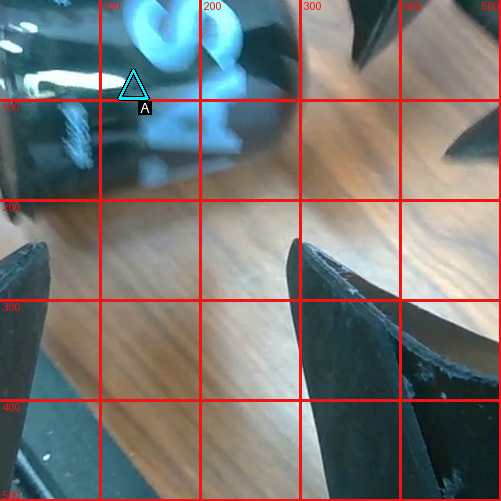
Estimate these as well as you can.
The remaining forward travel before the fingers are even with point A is 3.7 centimetres.
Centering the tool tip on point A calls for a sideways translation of 0.9 centimetres left.
